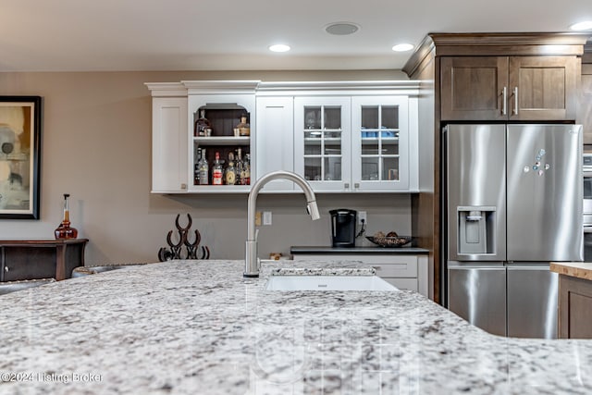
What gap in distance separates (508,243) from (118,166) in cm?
331

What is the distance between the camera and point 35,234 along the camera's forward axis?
424 cm

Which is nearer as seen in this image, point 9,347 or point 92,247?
point 9,347

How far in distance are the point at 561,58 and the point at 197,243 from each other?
3.16m

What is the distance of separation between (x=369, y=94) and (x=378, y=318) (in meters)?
3.16

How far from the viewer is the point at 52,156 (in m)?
4.26

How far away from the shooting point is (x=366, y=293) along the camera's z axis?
1.28 meters

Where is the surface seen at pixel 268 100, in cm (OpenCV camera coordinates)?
(-23, -81, 389)

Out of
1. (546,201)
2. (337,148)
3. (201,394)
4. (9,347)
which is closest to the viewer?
(201,394)

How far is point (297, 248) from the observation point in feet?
12.7

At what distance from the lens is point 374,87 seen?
152 inches

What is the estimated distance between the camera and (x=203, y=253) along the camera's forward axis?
4137mm

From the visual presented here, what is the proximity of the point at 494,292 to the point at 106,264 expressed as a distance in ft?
10.7

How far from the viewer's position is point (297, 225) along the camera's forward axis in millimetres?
4203

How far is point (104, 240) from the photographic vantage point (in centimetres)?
424

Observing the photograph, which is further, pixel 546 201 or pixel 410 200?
pixel 410 200

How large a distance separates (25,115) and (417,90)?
3.48 m

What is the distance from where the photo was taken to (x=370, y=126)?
3.90 m

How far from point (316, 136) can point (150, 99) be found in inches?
62.5

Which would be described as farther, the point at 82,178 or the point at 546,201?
the point at 82,178

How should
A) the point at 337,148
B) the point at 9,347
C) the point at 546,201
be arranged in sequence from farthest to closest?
the point at 337,148
the point at 546,201
the point at 9,347

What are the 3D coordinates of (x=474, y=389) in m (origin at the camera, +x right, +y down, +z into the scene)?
(0.21, 0.23, 0.55)

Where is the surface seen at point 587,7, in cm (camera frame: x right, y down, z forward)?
(181, -117, 289)
